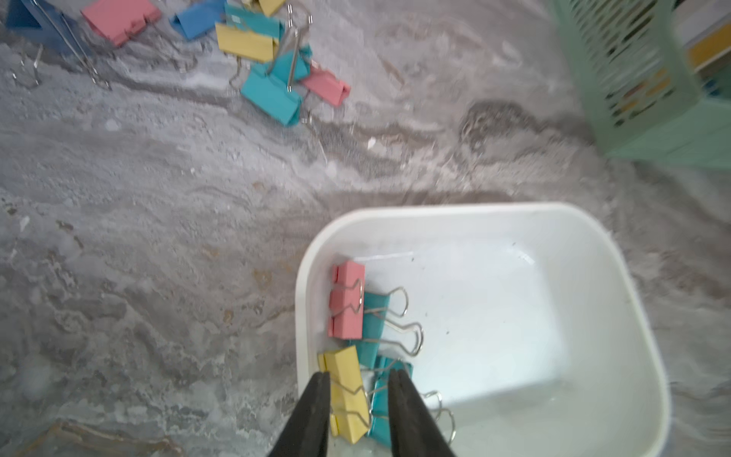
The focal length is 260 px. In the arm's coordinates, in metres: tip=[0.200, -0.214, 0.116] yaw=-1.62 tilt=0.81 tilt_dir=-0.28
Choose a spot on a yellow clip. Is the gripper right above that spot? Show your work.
Yellow clip: at (345, 395)
Spot straight below the gripper: (333, 355)
Offset right in the image: about 0.008 m
Offset up in the image: about -0.022 m
Image right, in the arm's axes = (cos(yaw), sin(yaw)) = (cos(-1.62), sin(-1.62)) = (-0.049, -0.999)
Image up, in the arm's axes = (-sin(yaw), cos(yaw)) = (0.999, -0.049)
Move = offset right * image right + offset up * image up = 0.008 * (-0.049, -0.999) + (-0.022) * (0.999, -0.049) = (-0.022, -0.007) m
Goal = tip + move = (0.200, -0.214) + (-0.022, -0.007) = (0.178, -0.221) m
Length of the move = sqrt((-0.022)^2 + (-0.007)^2) = 0.023 m
Lined up (within 0.02 m)? 0.023 >= 0.02, so no
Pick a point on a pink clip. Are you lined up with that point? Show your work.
Pink clip: at (347, 301)
Spot straight below the gripper: (333, 355)
Offset right in the image: about 0.008 m
Offset up in the image: about 0.031 m
Image right, in the arm's axes = (cos(yaw), sin(yaw)) = (cos(-1.62), sin(-1.62)) = (-0.049, -0.999)
Image up, in the arm's axes = (-sin(yaw), cos(yaw)) = (0.999, -0.049)
Move = offset right * image right + offset up * image up = 0.008 * (-0.049, -0.999) + 0.031 * (0.999, -0.049) = (0.031, -0.010) m
Goal = tip + move = (0.200, -0.214) + (0.031, -0.010) = (0.231, -0.224) m
Length of the move = sqrt(0.031^2 + (-0.010)^2) = 0.033 m
Lined up (within 0.02 m)? 0.033 >= 0.02, so no
